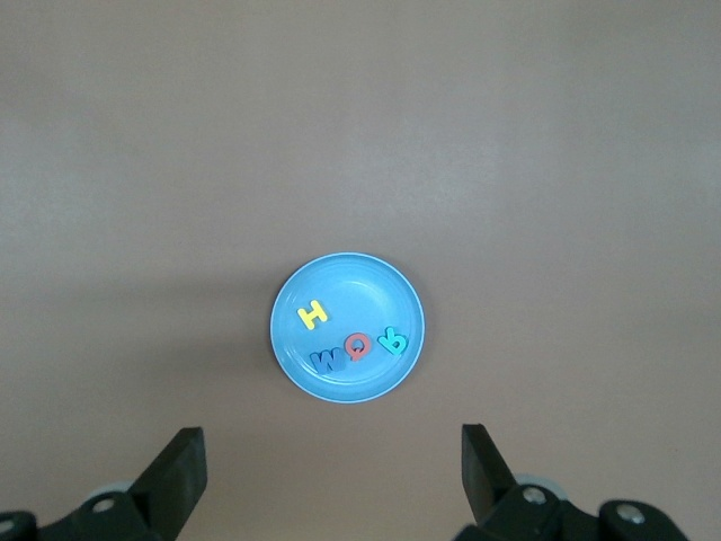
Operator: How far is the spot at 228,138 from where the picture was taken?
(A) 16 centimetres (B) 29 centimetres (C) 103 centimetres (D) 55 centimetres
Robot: D
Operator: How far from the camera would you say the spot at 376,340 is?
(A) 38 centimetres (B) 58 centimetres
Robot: B
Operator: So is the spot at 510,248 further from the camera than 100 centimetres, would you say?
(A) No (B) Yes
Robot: A
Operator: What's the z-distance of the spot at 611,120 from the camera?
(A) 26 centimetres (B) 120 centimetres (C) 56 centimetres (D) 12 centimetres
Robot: C
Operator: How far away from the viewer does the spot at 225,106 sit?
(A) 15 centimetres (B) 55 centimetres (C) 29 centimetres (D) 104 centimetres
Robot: B
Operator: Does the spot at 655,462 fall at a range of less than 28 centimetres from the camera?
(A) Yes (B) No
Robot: B
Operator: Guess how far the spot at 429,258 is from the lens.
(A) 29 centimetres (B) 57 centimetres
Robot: B
